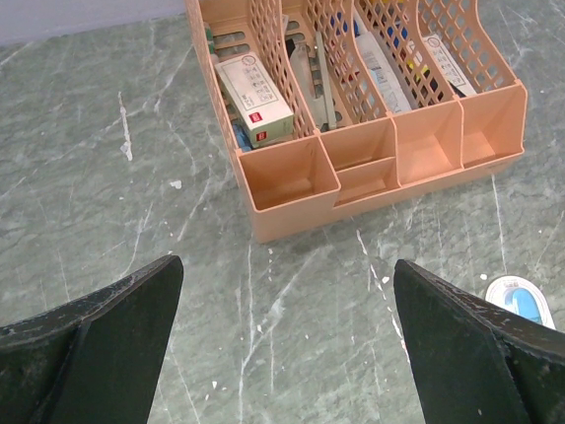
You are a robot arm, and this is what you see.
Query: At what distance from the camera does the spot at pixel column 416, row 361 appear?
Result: Around 12.2 cm.
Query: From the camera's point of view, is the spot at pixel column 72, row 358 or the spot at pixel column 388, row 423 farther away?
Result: The spot at pixel column 388, row 423.
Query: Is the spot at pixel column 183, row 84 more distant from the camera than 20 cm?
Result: Yes.
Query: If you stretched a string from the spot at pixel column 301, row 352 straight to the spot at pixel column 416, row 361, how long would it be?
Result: Around 27.7 cm.
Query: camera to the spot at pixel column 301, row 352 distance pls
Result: Around 38.2 cm.
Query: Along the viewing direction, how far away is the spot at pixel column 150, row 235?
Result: Around 42.5 cm.
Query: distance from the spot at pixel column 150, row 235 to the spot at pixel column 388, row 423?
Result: Around 30.9 cm.
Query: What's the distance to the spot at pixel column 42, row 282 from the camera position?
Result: Around 40.0 cm.
